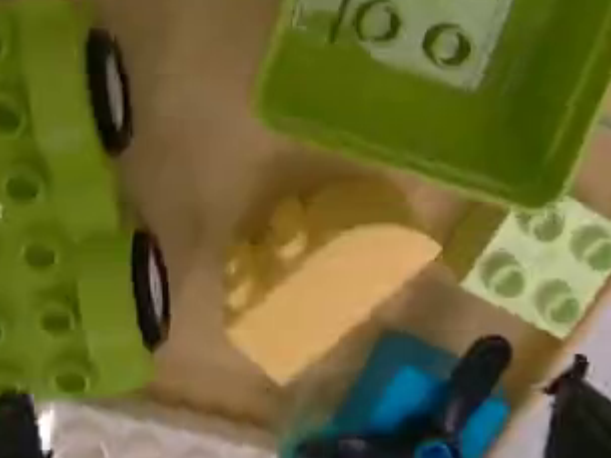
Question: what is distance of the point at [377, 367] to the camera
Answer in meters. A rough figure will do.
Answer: The depth is 0.21m.

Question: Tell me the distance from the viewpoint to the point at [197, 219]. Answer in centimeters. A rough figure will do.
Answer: Depth: 20cm.

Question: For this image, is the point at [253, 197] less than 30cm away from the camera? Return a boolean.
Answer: True

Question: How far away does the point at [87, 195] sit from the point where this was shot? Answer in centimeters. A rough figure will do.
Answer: Estimated at 17cm.

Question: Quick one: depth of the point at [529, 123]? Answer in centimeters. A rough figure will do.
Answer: 16cm.

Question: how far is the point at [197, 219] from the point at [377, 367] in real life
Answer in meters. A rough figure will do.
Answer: ~0.06m

